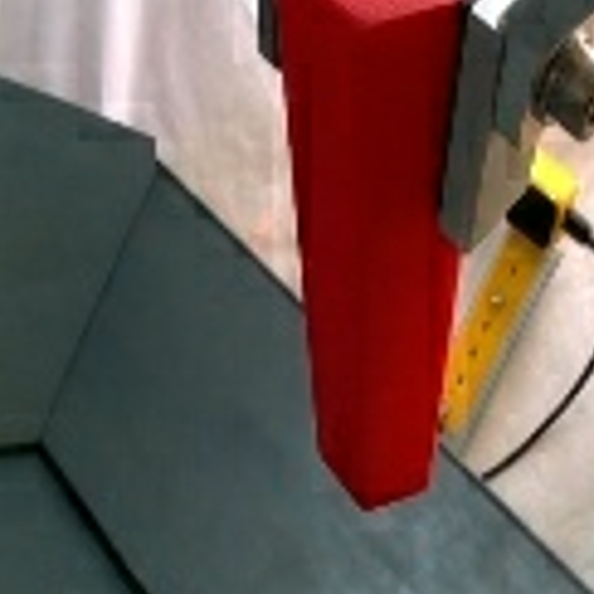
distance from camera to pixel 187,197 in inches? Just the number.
26.7
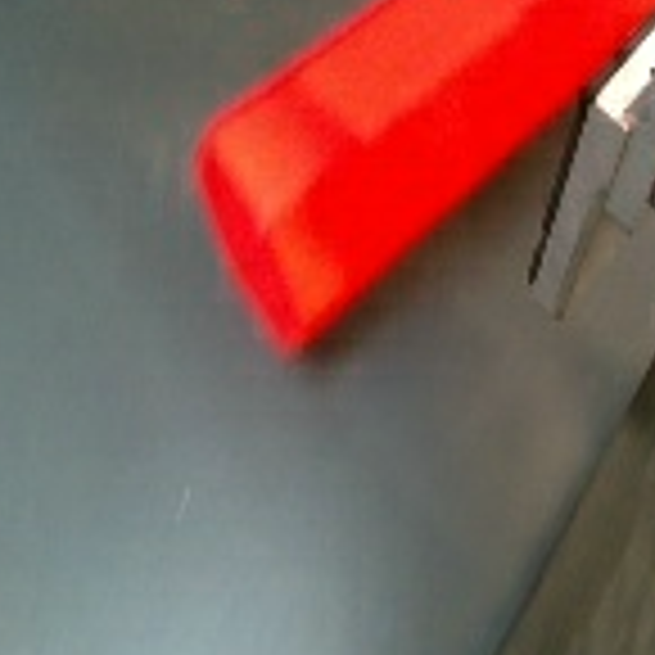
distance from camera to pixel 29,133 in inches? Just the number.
7.3
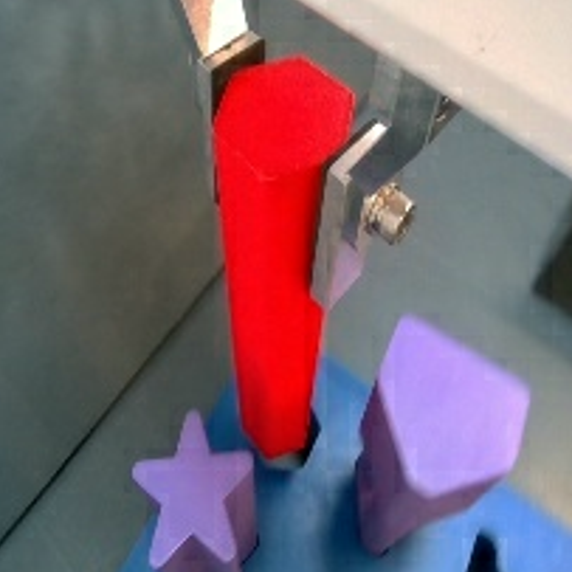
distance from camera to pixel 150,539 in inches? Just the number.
9.3
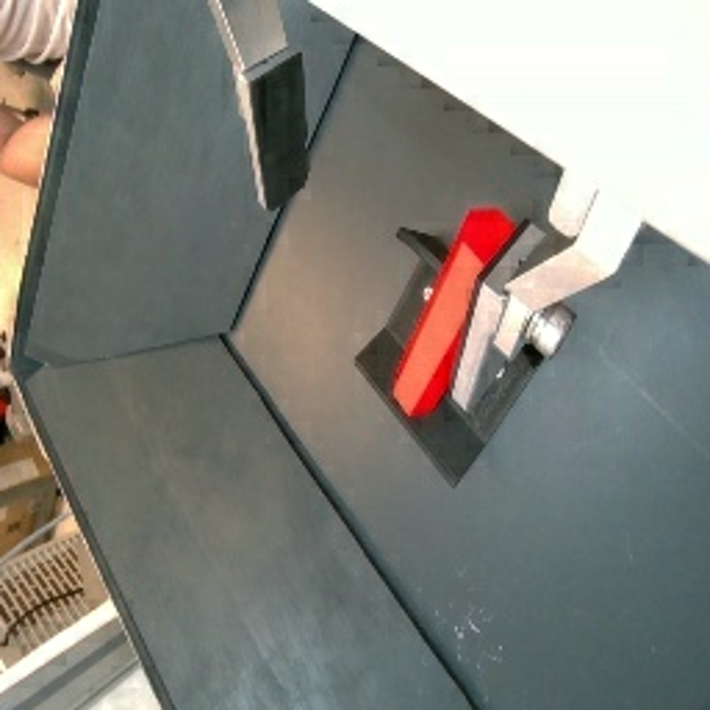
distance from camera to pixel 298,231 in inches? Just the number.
18.0
